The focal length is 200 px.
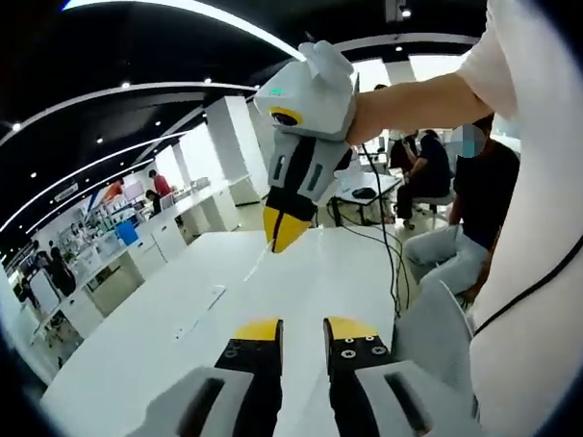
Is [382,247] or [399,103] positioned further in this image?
[382,247]

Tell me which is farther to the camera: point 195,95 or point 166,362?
point 195,95

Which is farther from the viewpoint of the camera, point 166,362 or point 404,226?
point 404,226

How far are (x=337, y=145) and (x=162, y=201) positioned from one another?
4.38 m

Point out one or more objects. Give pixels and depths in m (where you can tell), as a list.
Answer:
- long white table [180, 329]: 0.536 m
- grey chair [438, 334]: 0.233 m
- bag [259, 264]

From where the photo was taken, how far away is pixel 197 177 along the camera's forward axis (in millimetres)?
5519

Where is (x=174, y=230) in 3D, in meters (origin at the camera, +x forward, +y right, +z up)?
(2.427, -1.585, -0.153)

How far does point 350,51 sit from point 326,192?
470.0 centimetres

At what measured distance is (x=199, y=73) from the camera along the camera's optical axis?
2676 mm

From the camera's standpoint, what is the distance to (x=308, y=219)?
19.4 cm

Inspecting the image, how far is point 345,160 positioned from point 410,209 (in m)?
2.09

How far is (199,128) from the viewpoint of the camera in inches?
193.62

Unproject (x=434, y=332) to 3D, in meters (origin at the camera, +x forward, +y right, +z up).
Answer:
(0.246, 0.246, -0.197)

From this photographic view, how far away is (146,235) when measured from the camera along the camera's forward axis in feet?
6.78

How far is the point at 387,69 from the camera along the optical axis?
10.438 ft

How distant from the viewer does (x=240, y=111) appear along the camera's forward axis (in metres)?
4.20

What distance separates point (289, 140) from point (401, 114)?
0.13m

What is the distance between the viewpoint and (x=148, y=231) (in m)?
2.21
